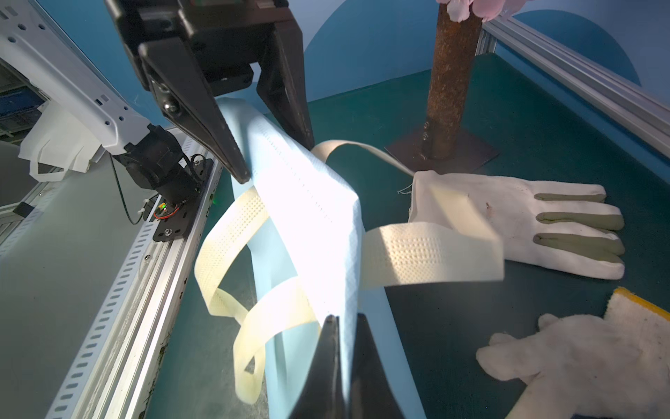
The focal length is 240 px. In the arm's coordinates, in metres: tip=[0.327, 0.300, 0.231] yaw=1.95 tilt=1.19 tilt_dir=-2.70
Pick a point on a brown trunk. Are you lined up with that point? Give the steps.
Brown trunk: pixel (457, 37)
Going straight down, the gripper lands at: (336, 330)
Gap right in the image ≈ 0.143 m
Gap up in the image ≈ 0.294 m
Image right, in the arm's axes = (cos(yaw), sin(yaw)) = (cos(1.95), sin(1.95)) = (-0.370, 0.929)
Image up, in the arm's axes = (-sin(yaw), cos(yaw)) = (-0.929, -0.370)
Move = gap right × image right + gap up × image up = 0.143 × (-0.370, 0.929) + 0.294 × (-0.929, -0.370) = (-0.326, 0.024) m
New position = tip + move = (0.327, 0.300) + (-0.326, 0.024) = (0.001, 0.324) m
Length of the move = √((-0.326)² + 0.024²) = 0.327 m
Lined up (within 0.02 m)? 0.327 ≥ 0.02, so no
